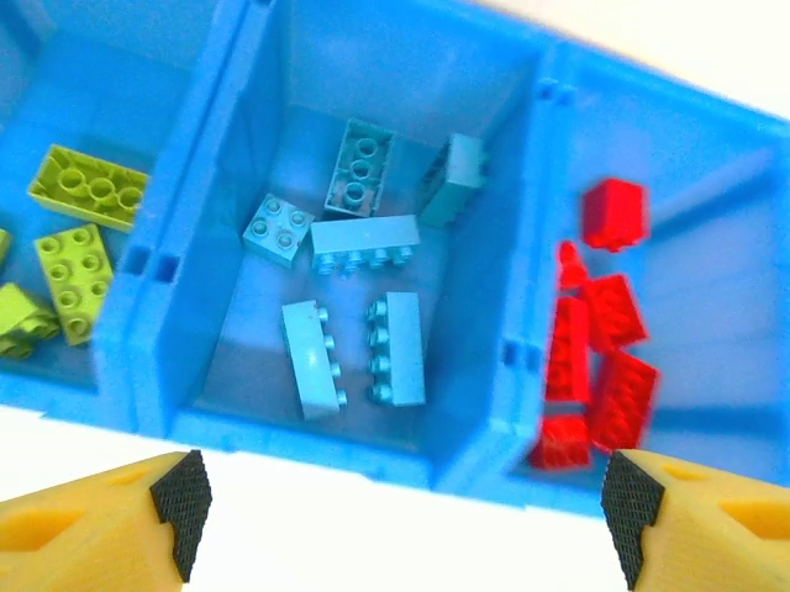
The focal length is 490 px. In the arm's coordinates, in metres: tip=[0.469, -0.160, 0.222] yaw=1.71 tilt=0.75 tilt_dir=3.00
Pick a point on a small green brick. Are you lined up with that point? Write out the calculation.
Small green brick: at (72, 255)
Where the gripper would land if lowered vertically: (326, 448)
Error right in the picture ≈ -0.138 m
Error up in the picture ≈ 0.101 m
Picture right, in the arm's axes = (cos(yaw), sin(yaw)) = (cos(1.71), sin(1.71)) = (-0.139, 0.990)
Picture up, in the arm's axes = (-sin(yaw), cos(yaw)) = (-0.990, -0.139)
Move = error right · picture right + error up · picture up = -0.138 · (-0.139, 0.990) + 0.101 · (-0.990, -0.139) = (-0.081, -0.151) m
Goal = tip + move = (0.469, -0.160) + (-0.081, -0.151) = (0.388, -0.311) m
Length of the move = √((-0.081)² + (-0.151)²) = 0.171 m
Lined up (within 0.02 m)? 0.171 ≥ 0.02, so no
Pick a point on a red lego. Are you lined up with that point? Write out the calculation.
Red lego: at (615, 204)
Where the gripper would land if lowered vertically: (326, 448)
Error right in the picture ≈ 0.194 m
Error up in the picture ≈ 0.156 m
Picture right, in the arm's axes = (cos(yaw), sin(yaw)) = (cos(1.71), sin(1.71)) = (-0.139, 0.990)
Picture up, in the arm's axes = (-sin(yaw), cos(yaw)) = (-0.990, -0.139)
Move = error right · picture right + error up · picture up = 0.194 · (-0.139, 0.990) + 0.156 · (-0.990, -0.139) = (-0.181, 0.170) m
Goal = tip + move = (0.469, -0.160) + (-0.181, 0.170) = (0.288, 0.010) m
Length of the move = √((-0.181)² + 0.170²) = 0.248 m
Lined up (within 0.02 m)? 0.248 ≥ 0.02, so no
